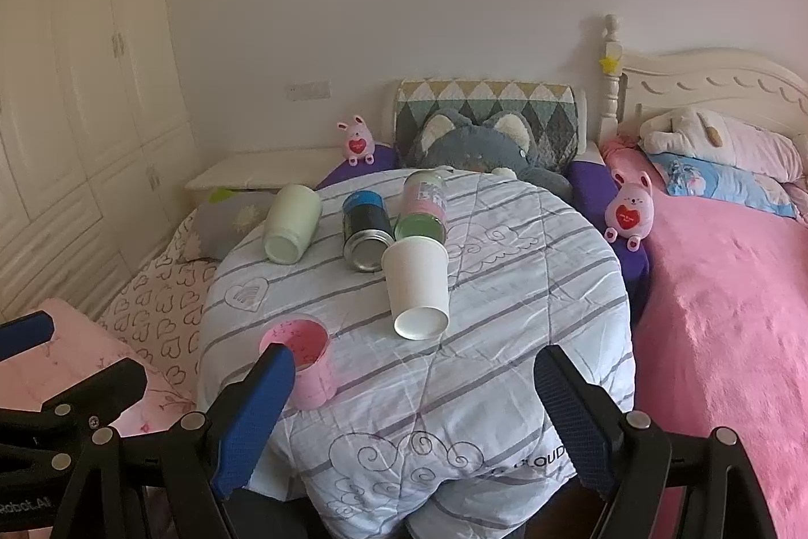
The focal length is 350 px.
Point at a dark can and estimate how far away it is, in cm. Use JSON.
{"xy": [366, 224], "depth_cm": 42.0}
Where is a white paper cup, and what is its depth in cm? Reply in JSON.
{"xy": [414, 263], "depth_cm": 34.6}
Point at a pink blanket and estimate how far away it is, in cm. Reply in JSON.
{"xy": [706, 328], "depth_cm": 47.0}
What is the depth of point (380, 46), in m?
1.275
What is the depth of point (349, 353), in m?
0.334
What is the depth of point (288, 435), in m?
0.271
